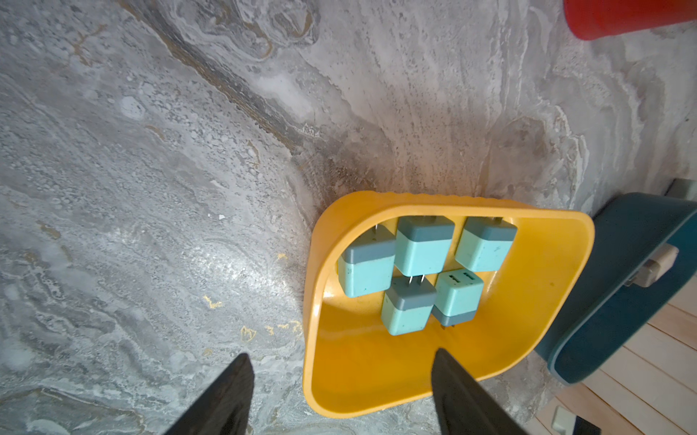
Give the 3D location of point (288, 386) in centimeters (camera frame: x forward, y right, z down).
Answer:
(24.9, -5.5, 15.7)

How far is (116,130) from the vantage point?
0.130m

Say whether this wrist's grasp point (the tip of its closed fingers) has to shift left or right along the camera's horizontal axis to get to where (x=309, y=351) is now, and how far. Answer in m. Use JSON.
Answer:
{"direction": "left", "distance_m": 0.020}

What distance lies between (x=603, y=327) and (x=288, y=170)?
0.472 m

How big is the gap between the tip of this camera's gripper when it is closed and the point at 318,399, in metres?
0.102

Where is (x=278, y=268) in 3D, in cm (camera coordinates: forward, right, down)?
(19.3, -5.0, 3.4)

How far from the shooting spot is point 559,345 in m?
0.260

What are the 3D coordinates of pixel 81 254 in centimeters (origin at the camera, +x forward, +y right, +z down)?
(14.6, -15.7, 1.8)

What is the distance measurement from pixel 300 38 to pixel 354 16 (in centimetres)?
3.5

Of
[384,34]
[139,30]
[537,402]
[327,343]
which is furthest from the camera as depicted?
[537,402]

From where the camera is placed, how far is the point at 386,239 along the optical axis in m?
0.175

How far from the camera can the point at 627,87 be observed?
23.9 centimetres

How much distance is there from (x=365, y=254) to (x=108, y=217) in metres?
0.159

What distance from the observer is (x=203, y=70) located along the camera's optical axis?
132 mm

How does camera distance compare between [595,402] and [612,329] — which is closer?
[612,329]

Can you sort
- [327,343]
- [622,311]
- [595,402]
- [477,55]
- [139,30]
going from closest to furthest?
[139,30] → [477,55] → [327,343] → [622,311] → [595,402]

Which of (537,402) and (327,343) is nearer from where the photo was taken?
(327,343)

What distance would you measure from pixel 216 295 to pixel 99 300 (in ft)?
0.226

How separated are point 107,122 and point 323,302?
0.594 feet

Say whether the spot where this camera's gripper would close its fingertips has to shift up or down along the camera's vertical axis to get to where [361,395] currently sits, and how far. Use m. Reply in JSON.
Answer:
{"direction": "down", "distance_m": 0.079}

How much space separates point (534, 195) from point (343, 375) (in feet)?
0.834

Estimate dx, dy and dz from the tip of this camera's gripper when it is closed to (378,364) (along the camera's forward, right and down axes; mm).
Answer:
(121, 32, 67)

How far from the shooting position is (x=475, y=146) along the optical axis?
208 millimetres

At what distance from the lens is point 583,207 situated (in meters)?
0.291

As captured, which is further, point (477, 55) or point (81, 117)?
point (477, 55)

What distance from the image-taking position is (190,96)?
0.441ft

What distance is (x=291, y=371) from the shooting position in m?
0.241
